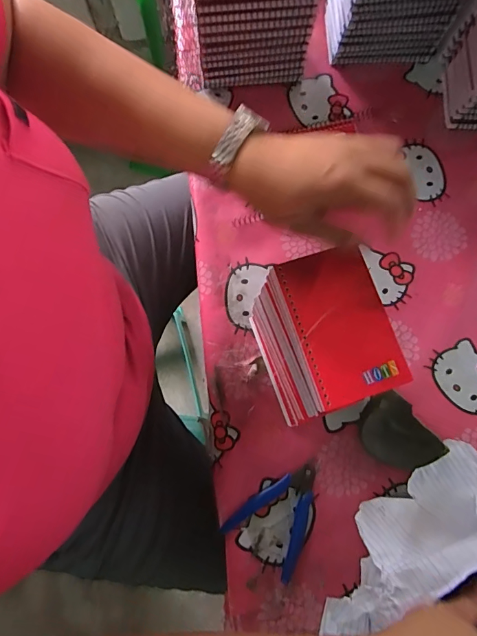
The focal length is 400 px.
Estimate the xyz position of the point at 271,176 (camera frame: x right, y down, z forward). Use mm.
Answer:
(24, -102, 285)

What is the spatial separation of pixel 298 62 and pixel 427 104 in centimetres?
17.9

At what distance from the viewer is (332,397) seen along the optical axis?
33.1 centimetres

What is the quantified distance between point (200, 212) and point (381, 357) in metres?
0.283

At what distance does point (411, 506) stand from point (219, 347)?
10.30 inches

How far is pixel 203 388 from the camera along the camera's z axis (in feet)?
3.714

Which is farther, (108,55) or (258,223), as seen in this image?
(258,223)

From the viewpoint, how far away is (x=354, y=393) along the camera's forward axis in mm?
332

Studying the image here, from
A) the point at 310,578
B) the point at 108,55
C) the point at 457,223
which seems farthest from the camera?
the point at 457,223

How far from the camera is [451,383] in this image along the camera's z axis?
17.85 inches

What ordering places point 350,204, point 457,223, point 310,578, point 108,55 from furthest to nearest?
point 457,223 → point 310,578 → point 108,55 → point 350,204

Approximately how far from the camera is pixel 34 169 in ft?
0.765

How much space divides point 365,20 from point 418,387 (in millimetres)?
431

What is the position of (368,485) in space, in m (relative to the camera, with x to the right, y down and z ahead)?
(0.142, 0.184, 0.435)

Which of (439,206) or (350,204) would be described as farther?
(439,206)

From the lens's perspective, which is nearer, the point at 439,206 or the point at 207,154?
the point at 207,154

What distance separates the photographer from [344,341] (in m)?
0.339

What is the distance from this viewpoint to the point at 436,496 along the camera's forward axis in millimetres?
425

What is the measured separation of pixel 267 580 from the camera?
41.4 cm

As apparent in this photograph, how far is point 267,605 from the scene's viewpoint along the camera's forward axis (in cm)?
40.7

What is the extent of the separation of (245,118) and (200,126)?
0.111 feet

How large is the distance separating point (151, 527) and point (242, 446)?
0.140 metres

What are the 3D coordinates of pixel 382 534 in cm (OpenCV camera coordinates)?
(13.9, 20.9, 38.2)
